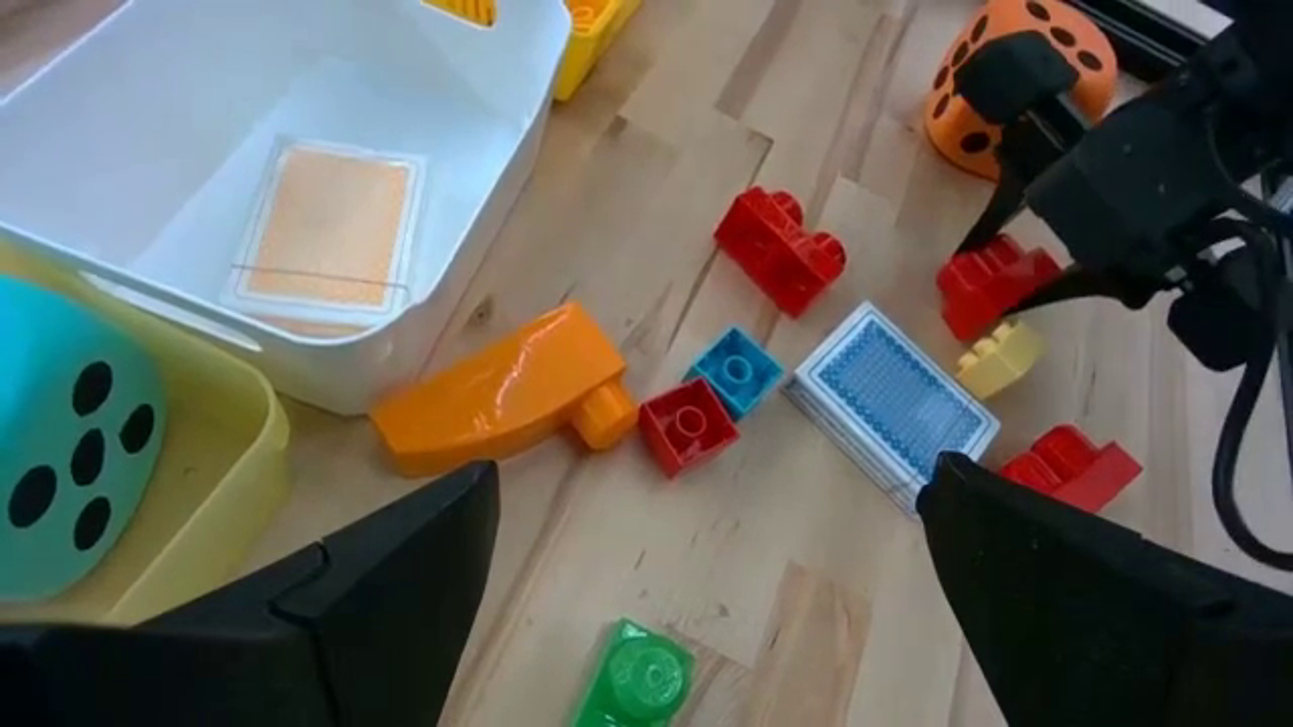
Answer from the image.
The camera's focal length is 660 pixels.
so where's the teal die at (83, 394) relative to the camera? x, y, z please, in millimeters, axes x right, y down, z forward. (-168, 7, 191)
